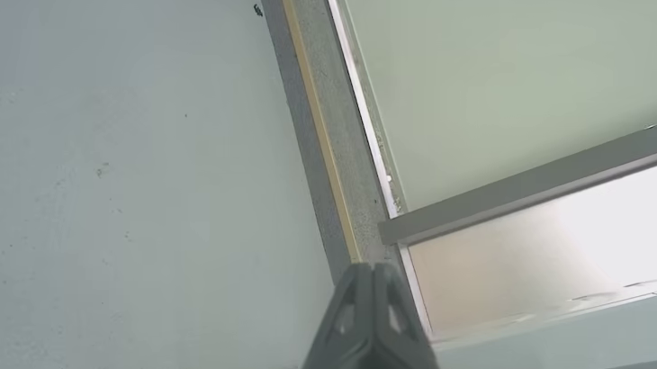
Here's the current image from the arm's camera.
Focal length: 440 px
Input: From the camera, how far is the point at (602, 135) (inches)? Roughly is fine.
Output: about 47 inches
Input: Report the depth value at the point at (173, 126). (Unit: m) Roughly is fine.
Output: about 1.01 metres
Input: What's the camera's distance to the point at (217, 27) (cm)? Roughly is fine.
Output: about 135 centimetres
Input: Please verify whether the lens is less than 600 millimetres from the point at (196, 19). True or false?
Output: false
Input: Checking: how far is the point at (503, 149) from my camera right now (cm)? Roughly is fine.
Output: about 135 centimetres
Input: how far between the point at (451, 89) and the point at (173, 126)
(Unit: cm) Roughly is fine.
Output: about 90 centimetres
